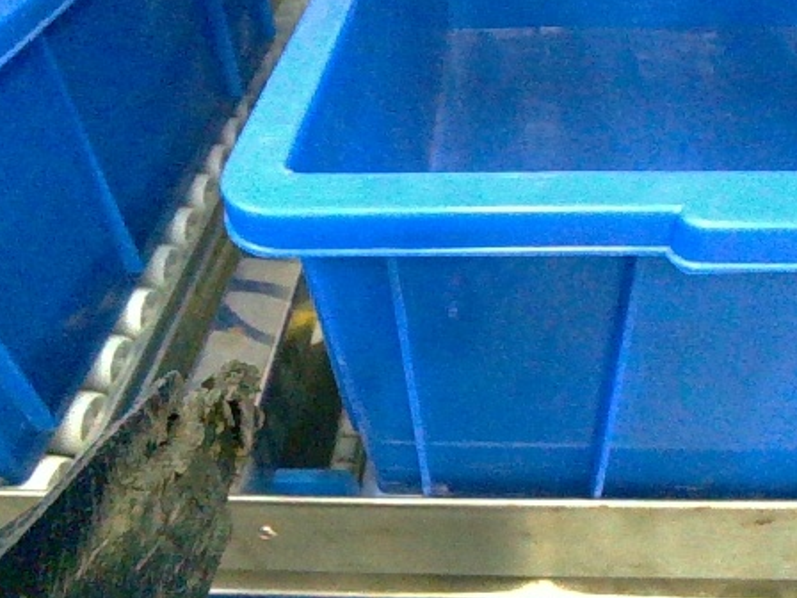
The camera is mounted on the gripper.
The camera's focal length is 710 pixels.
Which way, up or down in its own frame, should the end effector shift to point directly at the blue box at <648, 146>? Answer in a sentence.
Shift down.
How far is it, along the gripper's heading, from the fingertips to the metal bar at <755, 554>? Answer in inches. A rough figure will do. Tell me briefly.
Roughly 4 in.
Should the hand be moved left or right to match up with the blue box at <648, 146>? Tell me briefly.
Right, I think.
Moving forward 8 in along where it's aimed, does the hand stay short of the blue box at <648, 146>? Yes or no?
yes
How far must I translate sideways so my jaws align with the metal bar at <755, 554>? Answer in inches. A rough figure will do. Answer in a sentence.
It comes to 4 in right.
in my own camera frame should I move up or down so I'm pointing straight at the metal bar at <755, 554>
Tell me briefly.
Direction: down.
